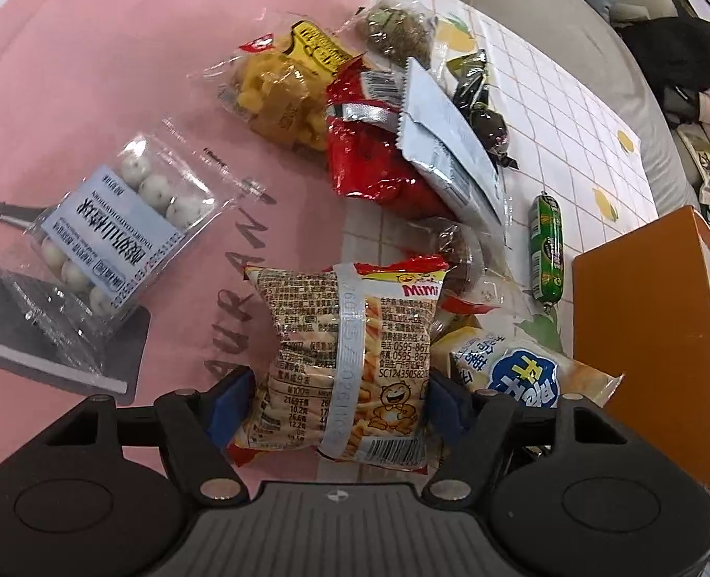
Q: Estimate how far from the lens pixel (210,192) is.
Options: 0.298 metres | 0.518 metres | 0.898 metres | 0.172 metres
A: 0.172 metres
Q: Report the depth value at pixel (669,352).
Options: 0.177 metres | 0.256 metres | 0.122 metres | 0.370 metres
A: 0.177 metres
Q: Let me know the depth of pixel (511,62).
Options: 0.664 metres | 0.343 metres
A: 0.343 metres
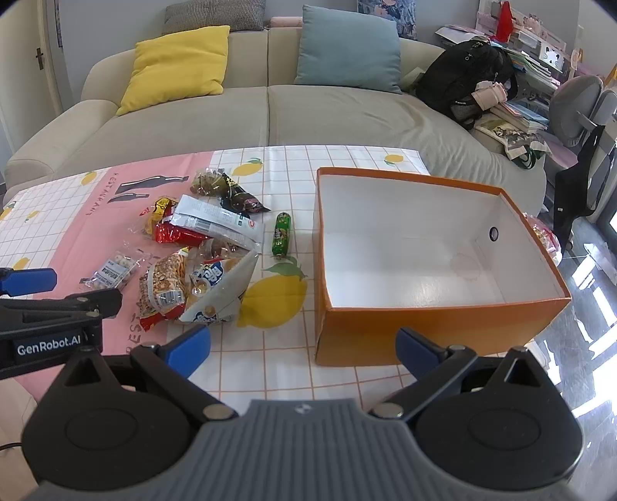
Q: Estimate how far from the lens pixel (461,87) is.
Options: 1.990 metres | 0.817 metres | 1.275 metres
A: 0.817 metres
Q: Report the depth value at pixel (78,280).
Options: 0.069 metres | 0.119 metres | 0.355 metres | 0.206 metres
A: 0.355 metres
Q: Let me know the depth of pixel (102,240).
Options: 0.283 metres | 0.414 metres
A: 0.414 metres
